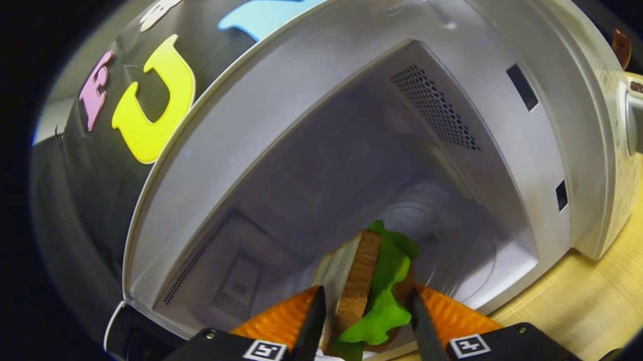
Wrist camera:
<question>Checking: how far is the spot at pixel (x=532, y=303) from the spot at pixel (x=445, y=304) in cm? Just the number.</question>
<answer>10.5</answer>
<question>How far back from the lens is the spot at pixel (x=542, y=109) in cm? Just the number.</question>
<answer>5.3</answer>
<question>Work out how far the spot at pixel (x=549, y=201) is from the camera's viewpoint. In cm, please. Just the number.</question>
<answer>7.0</answer>
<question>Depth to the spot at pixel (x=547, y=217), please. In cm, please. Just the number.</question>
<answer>7.4</answer>
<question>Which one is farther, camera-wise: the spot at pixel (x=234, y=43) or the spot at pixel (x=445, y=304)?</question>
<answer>spot at pixel (x=234, y=43)</answer>
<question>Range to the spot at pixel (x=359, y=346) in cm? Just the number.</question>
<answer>9.0</answer>
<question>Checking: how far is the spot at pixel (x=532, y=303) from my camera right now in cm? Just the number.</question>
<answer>9.0</answer>
